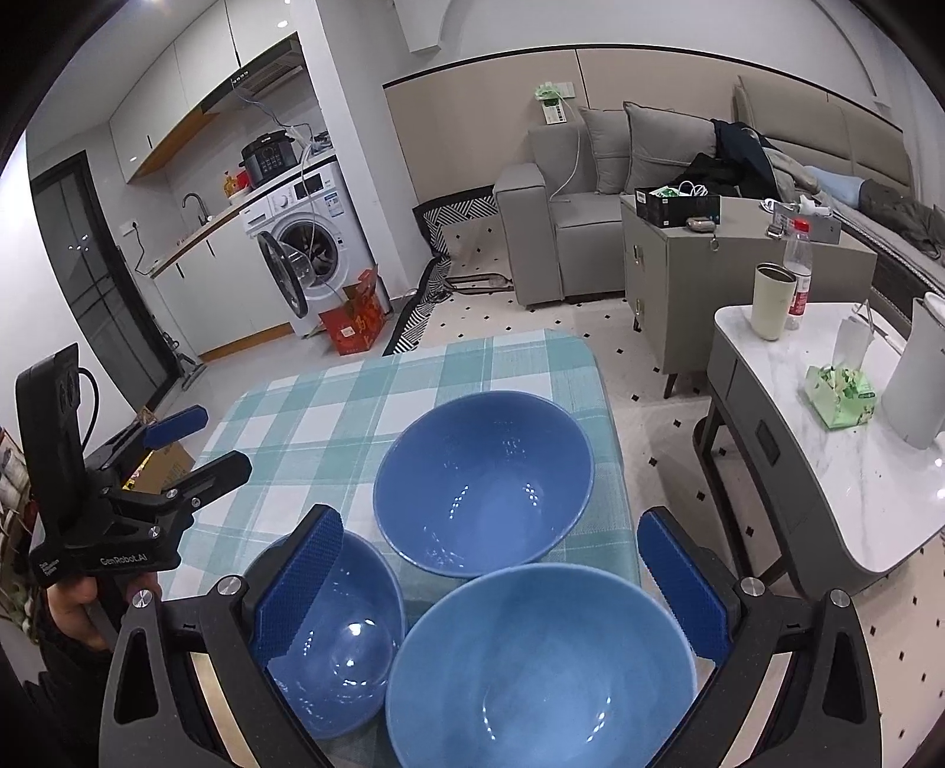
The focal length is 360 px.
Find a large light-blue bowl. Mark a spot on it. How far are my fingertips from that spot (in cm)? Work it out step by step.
Where the fingertips would meet: pixel (492, 508), depth ≈ 12.9 cm
Large light-blue bowl: pixel (487, 481), depth ≈ 33.0 cm
Forward = object depth - fingertip depth = 33.0 - 12.9 = 20.1 cm
Right of the fingertips ≈ -0.3 cm
Down from the fingertips ≈ 3.0 cm
Total distance = √(forward² + right² + down²) = √(20.1² + (-0.3)² + 3.0²) = 20.3 cm
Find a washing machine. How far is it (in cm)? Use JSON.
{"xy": [306, 227], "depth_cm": 139.6}
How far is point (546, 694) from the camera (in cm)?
19.2
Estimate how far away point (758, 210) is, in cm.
71.9
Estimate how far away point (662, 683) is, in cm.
14.2
